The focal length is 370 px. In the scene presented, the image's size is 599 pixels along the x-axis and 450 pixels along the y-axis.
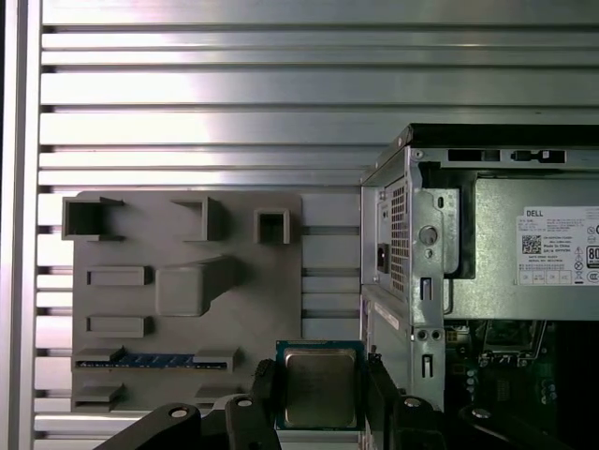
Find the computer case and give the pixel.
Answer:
[413,273]

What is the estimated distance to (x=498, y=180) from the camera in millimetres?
197

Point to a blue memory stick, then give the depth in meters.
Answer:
(153,360), 0.335 meters

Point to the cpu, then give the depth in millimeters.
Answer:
(320,386), 147 millimeters

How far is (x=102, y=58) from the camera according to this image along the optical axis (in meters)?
0.36

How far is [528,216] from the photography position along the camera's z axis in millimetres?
197

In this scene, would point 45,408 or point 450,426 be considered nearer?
point 450,426

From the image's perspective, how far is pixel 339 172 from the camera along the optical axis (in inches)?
14.09

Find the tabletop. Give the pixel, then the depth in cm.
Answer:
[187,93], 36.2 cm

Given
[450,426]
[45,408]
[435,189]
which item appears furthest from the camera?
[45,408]

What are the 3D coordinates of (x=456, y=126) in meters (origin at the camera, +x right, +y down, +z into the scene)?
(0.079, -0.052, 0.185)

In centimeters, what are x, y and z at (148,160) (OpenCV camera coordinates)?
(-14.9, -6.7, 36.1)

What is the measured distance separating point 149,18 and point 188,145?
134 mm

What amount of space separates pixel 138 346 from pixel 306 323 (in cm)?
16.0

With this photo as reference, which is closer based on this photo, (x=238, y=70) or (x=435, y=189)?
(x=435, y=189)

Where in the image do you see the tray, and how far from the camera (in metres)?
(187, 290), 0.211 metres

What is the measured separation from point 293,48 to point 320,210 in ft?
0.53

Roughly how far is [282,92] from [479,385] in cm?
33.0

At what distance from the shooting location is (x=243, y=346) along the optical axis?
13.71 inches

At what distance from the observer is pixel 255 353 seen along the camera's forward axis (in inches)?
13.69

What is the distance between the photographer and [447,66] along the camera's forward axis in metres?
0.36

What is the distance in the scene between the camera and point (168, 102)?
36.2 centimetres
